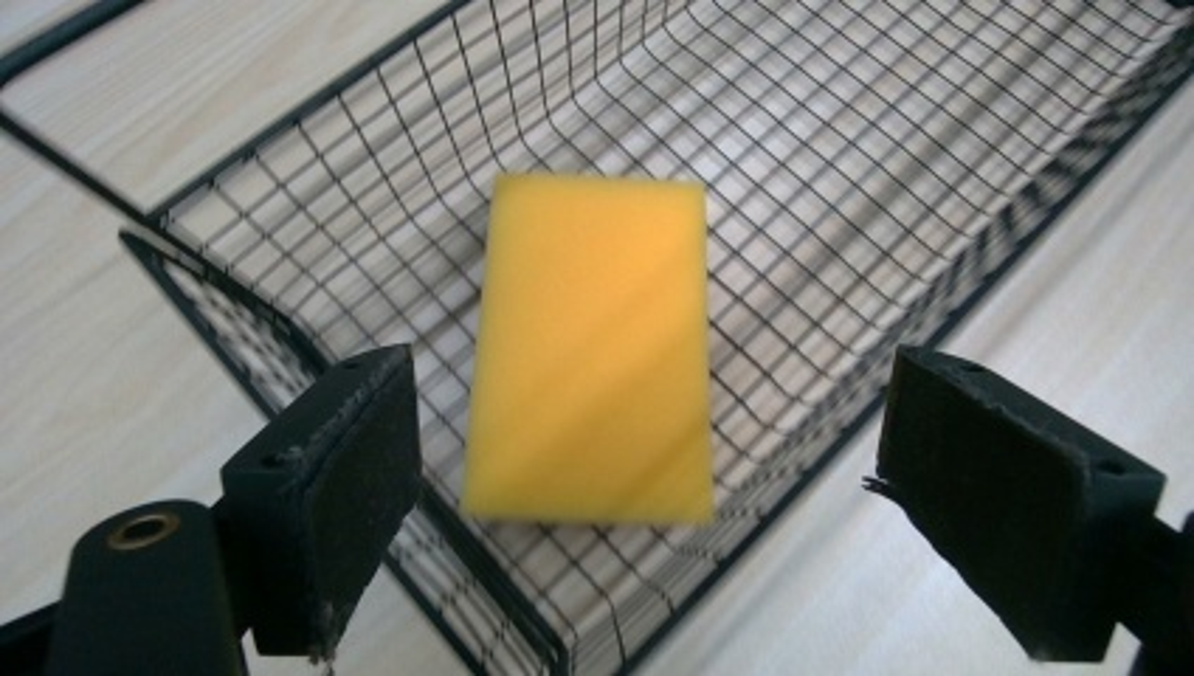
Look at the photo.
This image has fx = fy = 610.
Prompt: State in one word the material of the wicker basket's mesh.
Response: Wire

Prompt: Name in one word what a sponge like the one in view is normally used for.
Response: Cleaning

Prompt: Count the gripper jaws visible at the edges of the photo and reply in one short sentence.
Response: There are two gripper jaws visible.

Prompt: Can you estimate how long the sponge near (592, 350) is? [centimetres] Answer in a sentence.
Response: My estimate is 10.6 cm.

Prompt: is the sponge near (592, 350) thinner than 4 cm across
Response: No.

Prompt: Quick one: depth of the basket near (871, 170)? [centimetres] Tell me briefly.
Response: 23.3 cm, roughly.

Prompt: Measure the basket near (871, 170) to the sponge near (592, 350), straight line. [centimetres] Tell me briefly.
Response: Looks like 13.7 cm.

